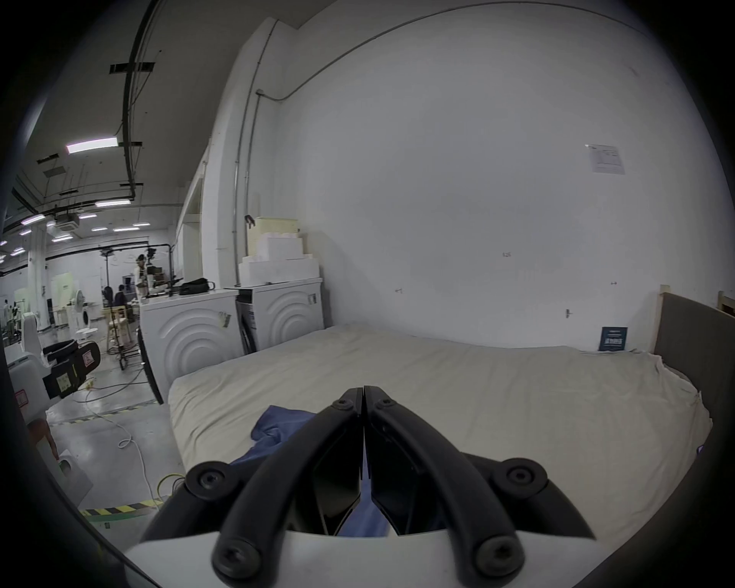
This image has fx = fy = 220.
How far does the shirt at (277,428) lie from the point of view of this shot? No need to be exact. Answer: ~47 centimeters
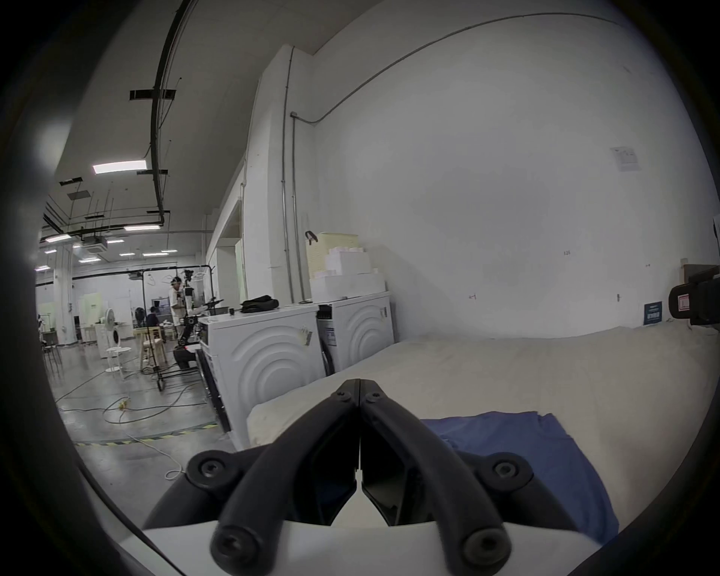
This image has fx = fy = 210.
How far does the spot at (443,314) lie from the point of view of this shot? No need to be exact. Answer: ~142 centimeters
